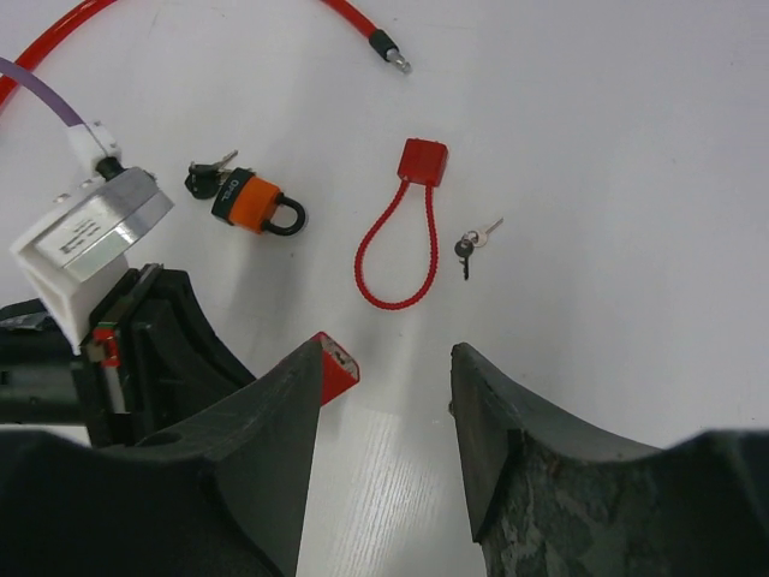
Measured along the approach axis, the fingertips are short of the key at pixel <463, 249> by 17.8 centimeters.
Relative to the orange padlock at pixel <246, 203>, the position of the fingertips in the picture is lower.
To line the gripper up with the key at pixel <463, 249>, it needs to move 5.7 centimeters to the right.
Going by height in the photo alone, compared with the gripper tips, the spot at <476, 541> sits lower.
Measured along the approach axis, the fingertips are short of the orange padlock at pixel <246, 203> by 21.6 centimeters.
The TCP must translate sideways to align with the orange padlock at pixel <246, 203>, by 11.4 centimeters to the left.
